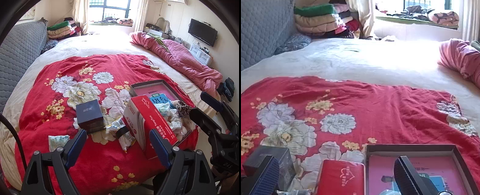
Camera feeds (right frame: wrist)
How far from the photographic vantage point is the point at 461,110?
640 millimetres

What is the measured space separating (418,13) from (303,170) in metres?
3.381

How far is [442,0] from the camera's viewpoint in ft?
10.436

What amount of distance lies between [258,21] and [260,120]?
39.90 inches

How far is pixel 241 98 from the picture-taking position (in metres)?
0.618

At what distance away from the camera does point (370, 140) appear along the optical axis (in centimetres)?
47.1

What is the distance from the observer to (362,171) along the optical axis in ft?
0.914

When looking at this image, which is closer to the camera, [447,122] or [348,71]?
[447,122]

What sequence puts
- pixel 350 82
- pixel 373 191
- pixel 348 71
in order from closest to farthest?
pixel 373 191 → pixel 350 82 → pixel 348 71

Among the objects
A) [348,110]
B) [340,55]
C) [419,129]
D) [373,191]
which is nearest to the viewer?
[373,191]

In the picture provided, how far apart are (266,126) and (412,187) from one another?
1.683 feet

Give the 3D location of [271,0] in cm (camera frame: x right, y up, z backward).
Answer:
(-75.7, 87.7, -138.0)

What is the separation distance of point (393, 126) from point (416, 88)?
0.997 ft

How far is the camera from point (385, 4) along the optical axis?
3.286 metres

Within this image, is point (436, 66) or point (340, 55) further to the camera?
point (340, 55)

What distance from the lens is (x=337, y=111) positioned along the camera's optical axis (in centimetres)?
60.1

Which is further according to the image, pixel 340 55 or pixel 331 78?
pixel 340 55

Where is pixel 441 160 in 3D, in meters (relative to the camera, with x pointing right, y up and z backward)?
(0.196, -0.143, -0.400)

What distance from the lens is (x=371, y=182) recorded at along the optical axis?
1.133 ft

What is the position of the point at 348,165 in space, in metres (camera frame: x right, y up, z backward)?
(-0.018, -0.106, -0.282)

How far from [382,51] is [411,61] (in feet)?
0.985

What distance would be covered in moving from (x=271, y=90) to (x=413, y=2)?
3.455 metres

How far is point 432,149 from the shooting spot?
41.2 centimetres
